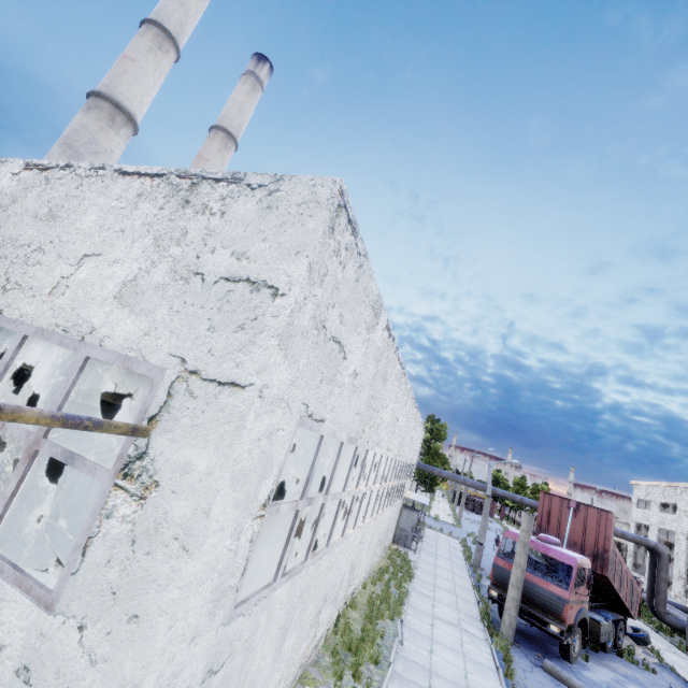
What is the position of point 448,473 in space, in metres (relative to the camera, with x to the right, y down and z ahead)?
(8.29, 10.24, 27.20)

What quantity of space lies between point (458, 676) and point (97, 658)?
10820 mm

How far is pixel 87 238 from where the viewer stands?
506 cm

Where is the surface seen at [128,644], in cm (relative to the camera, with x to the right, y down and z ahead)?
(-186, 260, 297)

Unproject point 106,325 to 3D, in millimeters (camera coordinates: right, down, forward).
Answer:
(-2998, -238, 4352)

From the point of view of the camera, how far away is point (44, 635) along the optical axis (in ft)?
10.5

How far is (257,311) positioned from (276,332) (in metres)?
0.38

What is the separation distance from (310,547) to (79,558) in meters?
4.00

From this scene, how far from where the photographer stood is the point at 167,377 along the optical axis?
12.6 feet

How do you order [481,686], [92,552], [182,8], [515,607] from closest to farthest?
[92,552]
[481,686]
[515,607]
[182,8]

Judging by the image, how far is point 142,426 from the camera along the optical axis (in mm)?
3574

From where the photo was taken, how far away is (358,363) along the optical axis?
6535 millimetres

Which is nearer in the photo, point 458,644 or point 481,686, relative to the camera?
point 481,686

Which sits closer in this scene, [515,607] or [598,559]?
[515,607]

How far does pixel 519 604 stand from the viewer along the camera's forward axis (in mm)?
13227

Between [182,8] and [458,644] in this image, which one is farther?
[182,8]

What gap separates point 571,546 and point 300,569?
53.1 ft

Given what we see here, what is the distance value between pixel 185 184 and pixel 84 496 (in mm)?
9370

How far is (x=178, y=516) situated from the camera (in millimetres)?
3252

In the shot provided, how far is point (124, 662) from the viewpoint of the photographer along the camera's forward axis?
2934mm

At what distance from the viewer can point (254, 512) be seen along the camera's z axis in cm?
396

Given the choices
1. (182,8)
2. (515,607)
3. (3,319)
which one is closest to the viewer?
(3,319)

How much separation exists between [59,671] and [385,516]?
1438 centimetres
